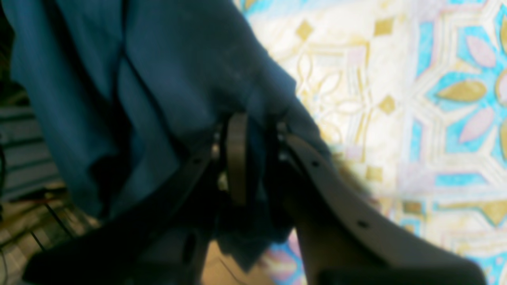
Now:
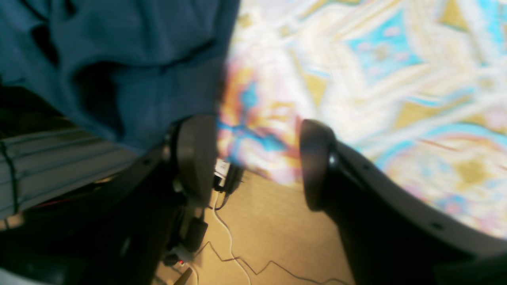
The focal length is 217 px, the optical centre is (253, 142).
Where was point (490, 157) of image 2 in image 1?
out of view
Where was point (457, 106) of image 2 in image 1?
out of view
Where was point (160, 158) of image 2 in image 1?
on the gripper
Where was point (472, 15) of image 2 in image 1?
out of view
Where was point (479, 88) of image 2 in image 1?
out of view
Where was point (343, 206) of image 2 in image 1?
on the gripper
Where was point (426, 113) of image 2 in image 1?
out of view
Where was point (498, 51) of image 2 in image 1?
out of view
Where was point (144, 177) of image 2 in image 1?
on the gripper
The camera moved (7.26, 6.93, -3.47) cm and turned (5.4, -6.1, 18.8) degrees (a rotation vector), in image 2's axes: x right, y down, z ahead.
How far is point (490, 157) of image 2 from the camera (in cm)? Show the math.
In image 1: out of view, so can't triangulate
Depth ≈ 10.7 cm
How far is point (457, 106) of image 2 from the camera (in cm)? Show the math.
In image 1: out of view, so can't triangulate
Depth ≈ 10.6 cm
